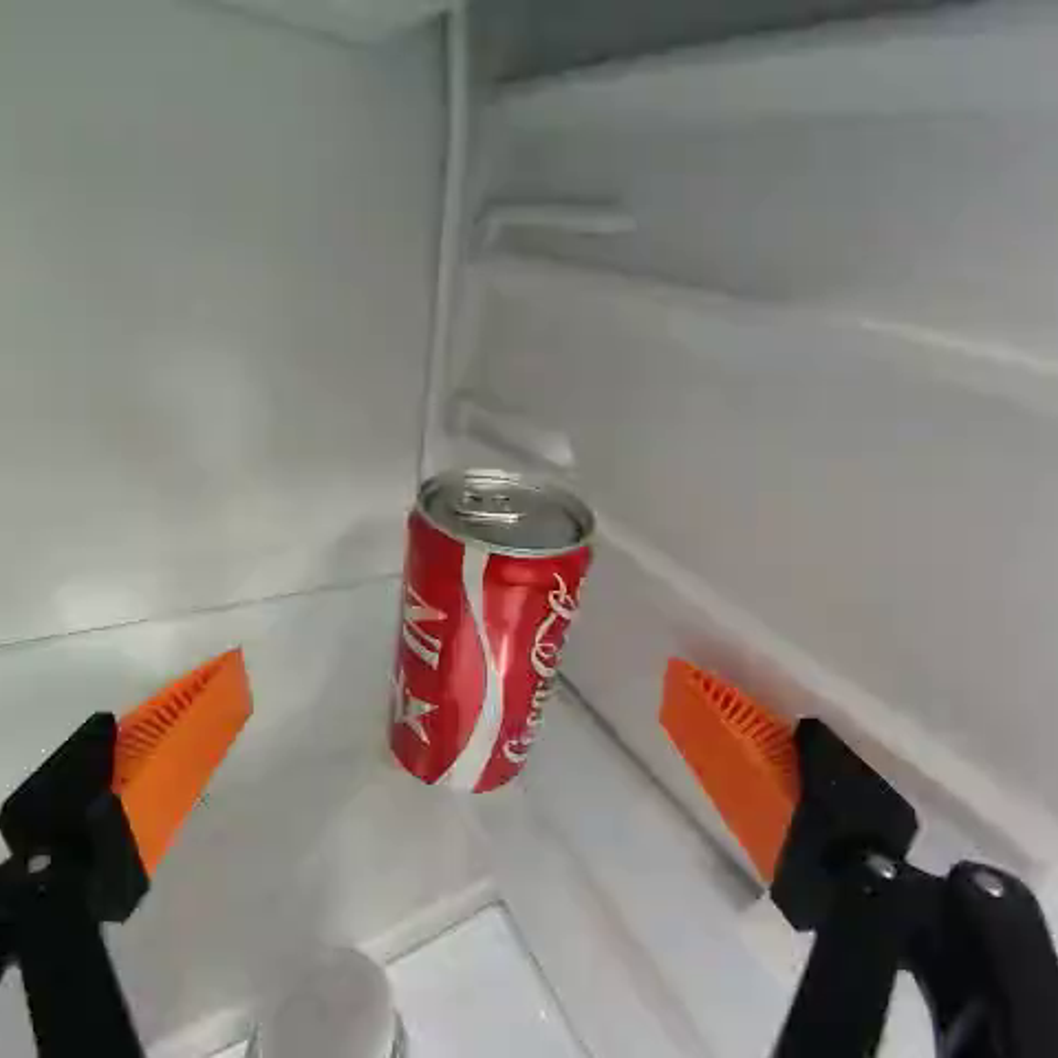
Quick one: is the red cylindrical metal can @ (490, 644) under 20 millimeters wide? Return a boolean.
false
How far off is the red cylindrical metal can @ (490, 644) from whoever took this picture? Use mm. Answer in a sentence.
Seen from the camera, the red cylindrical metal can @ (490, 644) lies at a depth of 149 millimeters.
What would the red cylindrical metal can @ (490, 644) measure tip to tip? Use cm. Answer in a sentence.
The object referred to as the red cylindrical metal can @ (490, 644) is roughly 10.7 centimeters long.
